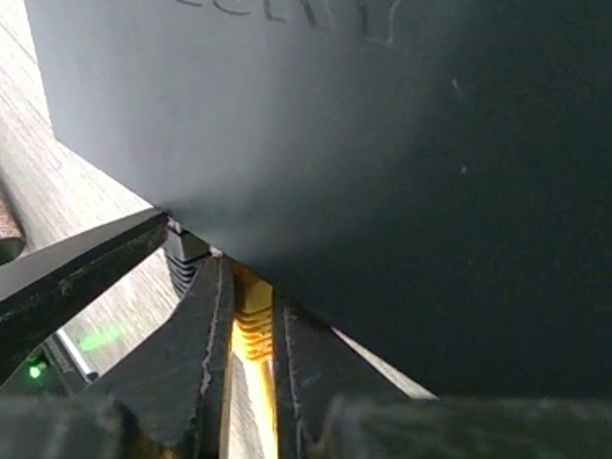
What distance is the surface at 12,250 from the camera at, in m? roughly 0.38 meters
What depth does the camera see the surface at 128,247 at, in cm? roughly 13 centimeters
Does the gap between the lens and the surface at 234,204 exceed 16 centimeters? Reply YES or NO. NO
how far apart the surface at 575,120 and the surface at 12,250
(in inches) roughly 14 inches
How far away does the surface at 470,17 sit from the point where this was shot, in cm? roughly 7 centimeters
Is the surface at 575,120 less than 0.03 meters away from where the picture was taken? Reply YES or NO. NO
